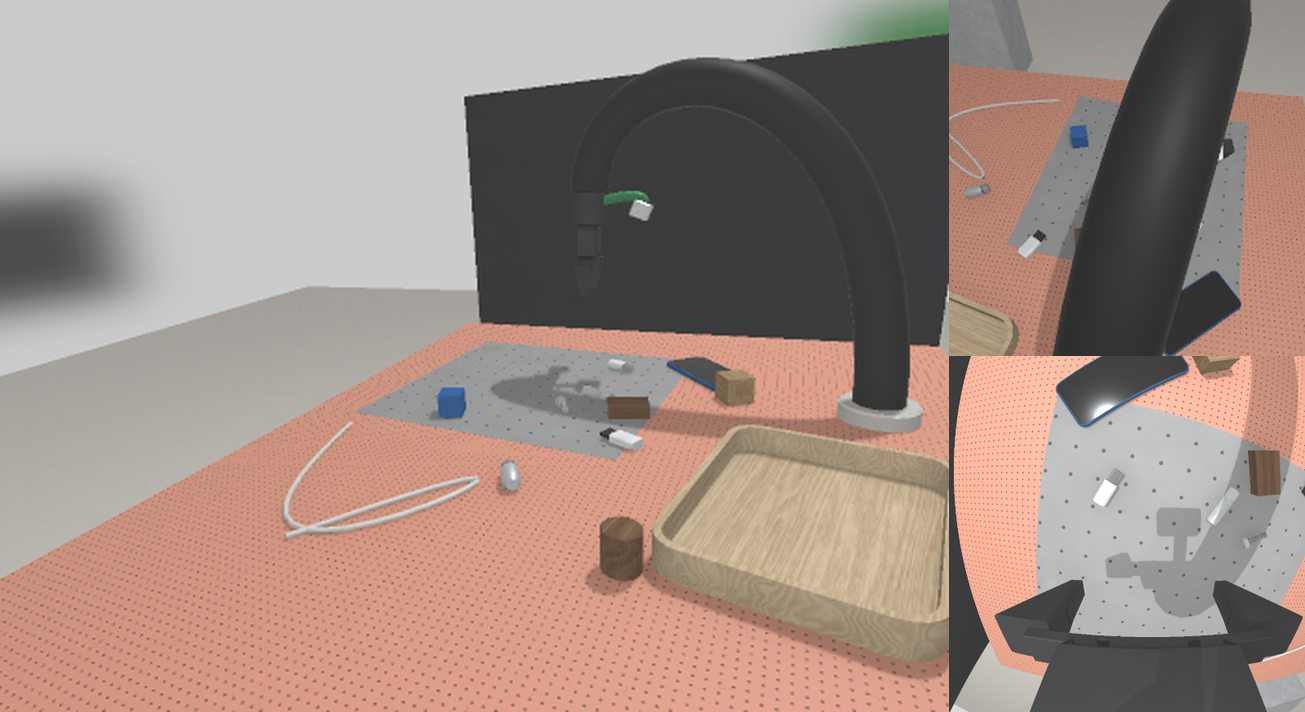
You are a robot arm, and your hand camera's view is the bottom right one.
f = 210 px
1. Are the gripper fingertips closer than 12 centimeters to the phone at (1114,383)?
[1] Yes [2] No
2
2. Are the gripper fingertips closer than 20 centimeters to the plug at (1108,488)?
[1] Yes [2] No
1
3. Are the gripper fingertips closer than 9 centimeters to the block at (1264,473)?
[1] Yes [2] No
2
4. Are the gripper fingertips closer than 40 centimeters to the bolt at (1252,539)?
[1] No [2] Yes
2
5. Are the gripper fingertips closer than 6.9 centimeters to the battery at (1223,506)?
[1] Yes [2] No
2
